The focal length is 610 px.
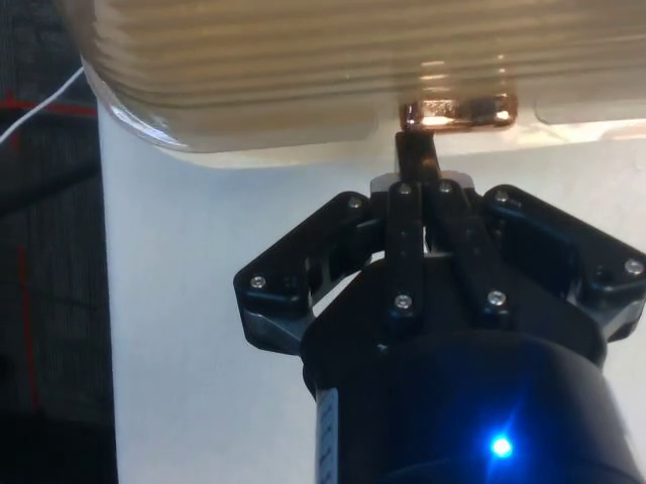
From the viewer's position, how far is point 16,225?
1.419 meters

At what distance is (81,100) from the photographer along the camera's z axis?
1.291 metres

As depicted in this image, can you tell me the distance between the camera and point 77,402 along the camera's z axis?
1546 millimetres

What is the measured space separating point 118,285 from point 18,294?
1107 millimetres

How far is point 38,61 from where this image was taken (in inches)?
50.67

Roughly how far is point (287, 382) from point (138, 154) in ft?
0.734

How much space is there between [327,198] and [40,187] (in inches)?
19.82

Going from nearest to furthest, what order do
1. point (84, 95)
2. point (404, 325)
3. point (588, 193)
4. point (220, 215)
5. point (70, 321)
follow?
point (404, 325) → point (588, 193) → point (220, 215) → point (84, 95) → point (70, 321)

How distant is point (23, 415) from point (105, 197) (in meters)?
1.316

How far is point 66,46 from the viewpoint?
50.00 inches

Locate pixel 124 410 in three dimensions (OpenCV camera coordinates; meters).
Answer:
(-0.181, 0.143, 0.560)

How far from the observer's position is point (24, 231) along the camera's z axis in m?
1.421

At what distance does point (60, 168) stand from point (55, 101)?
0.475ft

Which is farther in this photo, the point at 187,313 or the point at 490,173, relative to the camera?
the point at 187,313

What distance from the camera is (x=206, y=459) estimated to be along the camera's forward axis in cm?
56.4

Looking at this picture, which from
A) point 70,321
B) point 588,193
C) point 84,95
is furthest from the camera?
point 70,321

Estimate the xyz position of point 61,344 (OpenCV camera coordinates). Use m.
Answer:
(-0.639, 0.222, 1.500)

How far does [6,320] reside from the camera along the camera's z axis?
1.502 meters

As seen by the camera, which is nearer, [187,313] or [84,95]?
[187,313]

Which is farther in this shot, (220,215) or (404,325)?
(220,215)

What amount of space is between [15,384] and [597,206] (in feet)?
4.993

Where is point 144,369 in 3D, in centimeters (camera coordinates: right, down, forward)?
(-15.8, 10.3, 54.2)

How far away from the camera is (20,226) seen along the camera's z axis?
1.418 m
